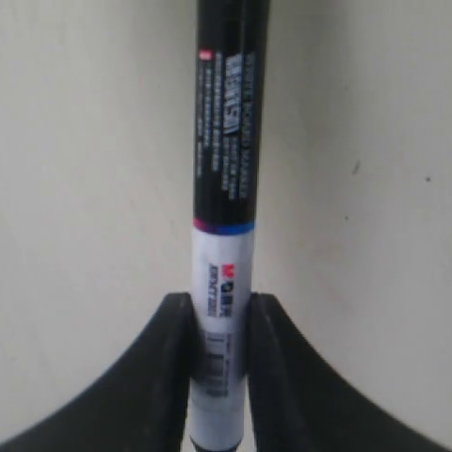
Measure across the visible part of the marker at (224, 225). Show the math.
True size ≈ 1.3 cm
Edges: (193, 224), (254, 226)
Size in pixels = √((254 - 193)² + (226 - 224)²) = 61 px
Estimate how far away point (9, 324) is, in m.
0.240
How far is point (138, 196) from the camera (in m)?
0.177
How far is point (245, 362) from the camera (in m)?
0.113
